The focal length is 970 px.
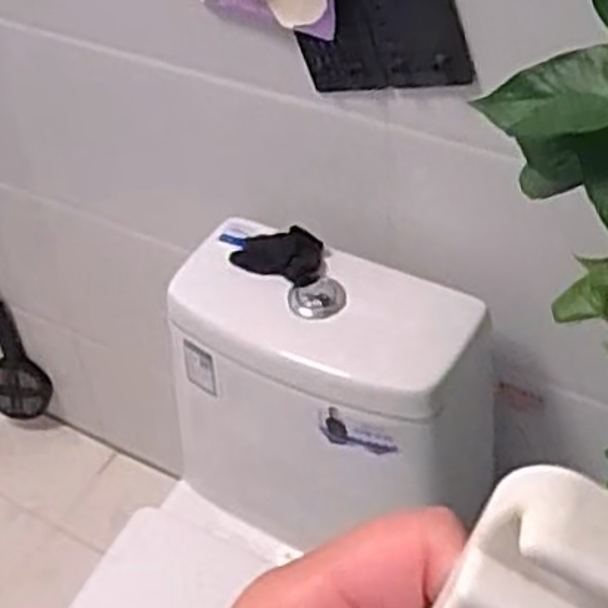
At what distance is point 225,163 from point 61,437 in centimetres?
90.4

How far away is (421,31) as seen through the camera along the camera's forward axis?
3.008 ft

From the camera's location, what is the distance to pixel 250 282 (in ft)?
3.66

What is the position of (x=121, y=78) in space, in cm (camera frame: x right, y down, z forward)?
(-23.2, -28.6, 121.7)

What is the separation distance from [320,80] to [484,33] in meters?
0.20

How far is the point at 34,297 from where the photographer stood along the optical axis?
1721 millimetres

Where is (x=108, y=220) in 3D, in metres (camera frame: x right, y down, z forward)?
(-0.292, -0.125, 1.452)

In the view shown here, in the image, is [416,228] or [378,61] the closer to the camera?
[378,61]

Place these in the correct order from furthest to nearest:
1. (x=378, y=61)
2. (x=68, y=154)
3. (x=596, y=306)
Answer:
(x=68, y=154)
(x=378, y=61)
(x=596, y=306)

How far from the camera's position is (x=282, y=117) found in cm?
109.8

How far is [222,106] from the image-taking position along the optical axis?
1.14m

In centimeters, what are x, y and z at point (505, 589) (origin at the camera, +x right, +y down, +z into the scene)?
(4.2, 6.0, 21.2)

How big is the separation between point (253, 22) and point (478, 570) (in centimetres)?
86.5

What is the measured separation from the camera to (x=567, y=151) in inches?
19.14

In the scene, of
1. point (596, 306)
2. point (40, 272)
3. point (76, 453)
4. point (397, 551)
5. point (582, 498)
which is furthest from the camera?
point (76, 453)

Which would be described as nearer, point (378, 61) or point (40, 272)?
point (378, 61)

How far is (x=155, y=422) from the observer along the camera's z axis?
1840 millimetres

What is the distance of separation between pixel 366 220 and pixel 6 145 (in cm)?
63.6

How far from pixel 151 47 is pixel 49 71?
0.22 m

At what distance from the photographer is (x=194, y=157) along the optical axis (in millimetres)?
1240

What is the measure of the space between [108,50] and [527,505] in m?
1.08

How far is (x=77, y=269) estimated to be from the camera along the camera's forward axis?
1.59 meters

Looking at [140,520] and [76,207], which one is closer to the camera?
[140,520]
